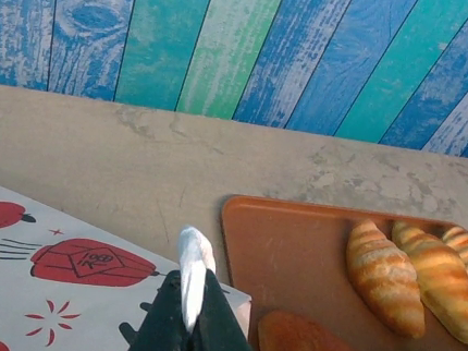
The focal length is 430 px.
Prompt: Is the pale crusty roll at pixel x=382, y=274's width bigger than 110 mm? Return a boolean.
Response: false

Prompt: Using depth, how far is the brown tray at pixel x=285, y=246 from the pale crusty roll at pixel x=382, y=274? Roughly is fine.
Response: ~105 mm

